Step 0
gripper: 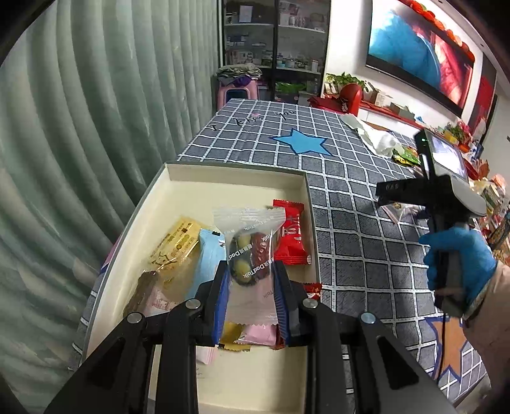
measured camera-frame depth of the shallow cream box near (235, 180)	11 inches
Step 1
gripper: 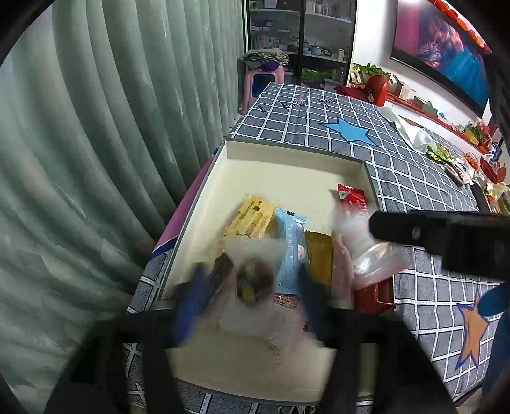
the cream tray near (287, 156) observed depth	10 inches
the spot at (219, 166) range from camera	10 inches
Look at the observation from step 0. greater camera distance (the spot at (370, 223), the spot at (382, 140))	the spot at (382, 140)
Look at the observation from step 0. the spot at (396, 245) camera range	9 inches
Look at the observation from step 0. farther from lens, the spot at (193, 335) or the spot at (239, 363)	the spot at (239, 363)
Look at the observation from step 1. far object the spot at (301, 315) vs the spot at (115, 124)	the spot at (115, 124)
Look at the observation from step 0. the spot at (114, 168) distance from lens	20 inches
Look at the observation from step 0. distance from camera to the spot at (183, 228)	8 inches
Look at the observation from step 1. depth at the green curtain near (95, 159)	13 inches
